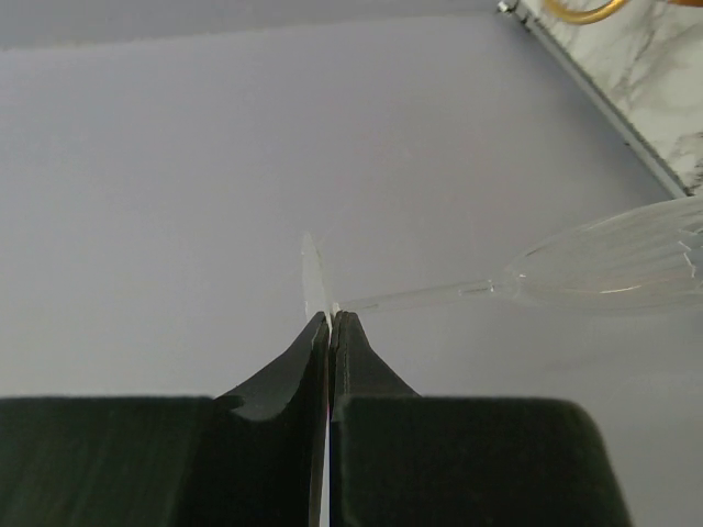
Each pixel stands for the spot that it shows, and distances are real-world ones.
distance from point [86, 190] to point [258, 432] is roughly 43 cm
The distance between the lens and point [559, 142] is 52 cm.
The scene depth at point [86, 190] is 39 cm.
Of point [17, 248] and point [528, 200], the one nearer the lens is point [17, 248].
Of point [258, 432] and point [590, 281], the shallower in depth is point [258, 432].
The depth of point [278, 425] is 4 cm.
